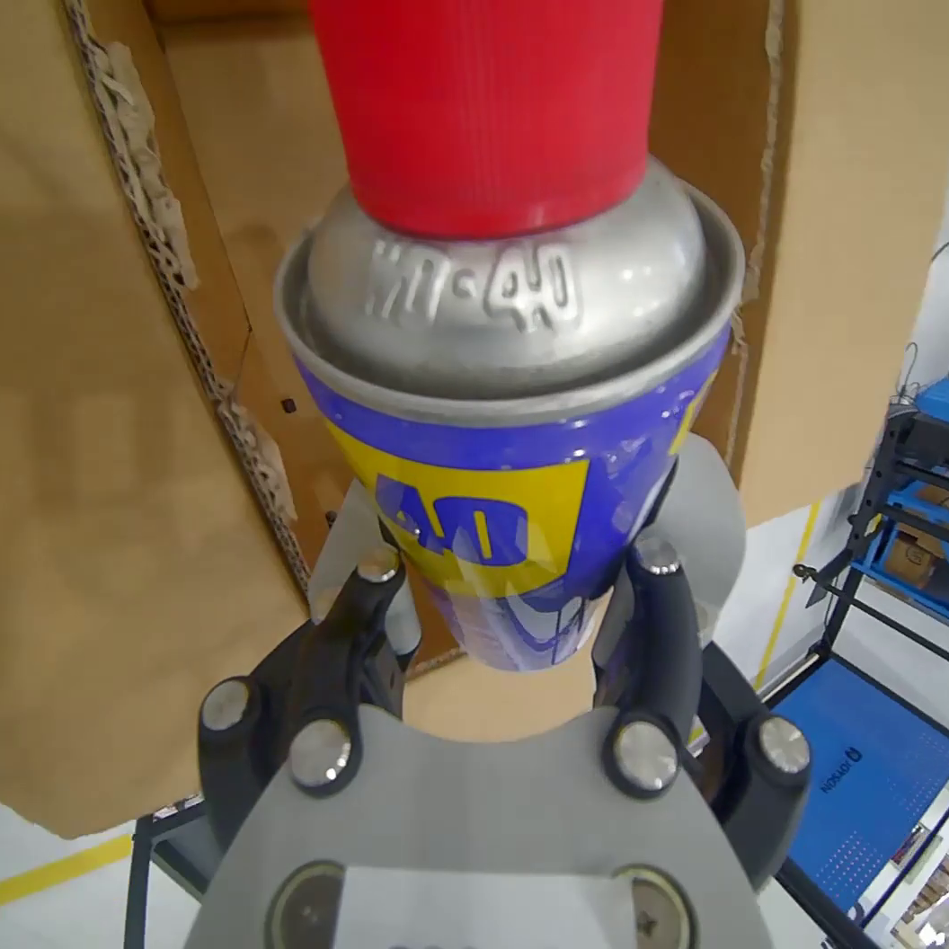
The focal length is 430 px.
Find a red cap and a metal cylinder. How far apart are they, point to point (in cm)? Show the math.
Red cap: pixel (482, 117), depth ≈ 4.0 cm
Metal cylinder: pixel (513, 394), depth ≈ 5.2 cm
Difference across the image ≈ 2.6 cm
Depth difference = 5.2 - 4.0 = 1.2 cm
Distance = √(difference across the image² + depth difference²) = √(2.6² + 1.2²) = 2.9 cm
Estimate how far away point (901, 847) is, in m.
1.960
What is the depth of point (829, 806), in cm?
218.5
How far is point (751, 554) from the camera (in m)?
2.028
